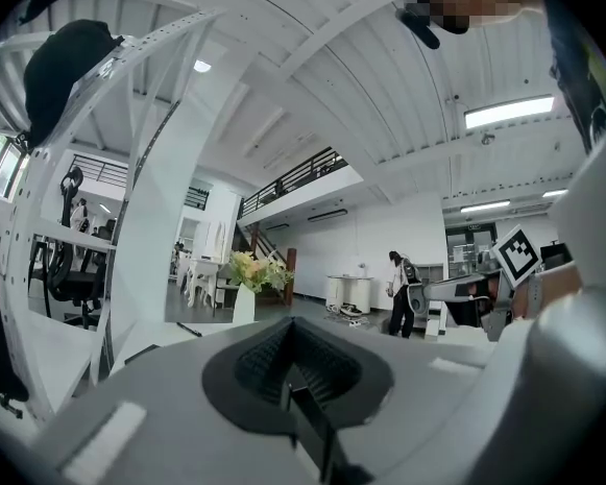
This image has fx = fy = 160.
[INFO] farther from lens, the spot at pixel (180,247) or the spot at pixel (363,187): the spot at pixel (180,247)
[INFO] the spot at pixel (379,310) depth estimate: 3.1 metres
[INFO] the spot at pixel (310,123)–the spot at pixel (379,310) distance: 3.6 metres
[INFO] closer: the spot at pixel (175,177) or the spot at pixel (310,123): the spot at pixel (175,177)
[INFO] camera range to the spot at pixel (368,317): 2.6 metres
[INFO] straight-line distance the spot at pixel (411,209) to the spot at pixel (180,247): 6.1 metres
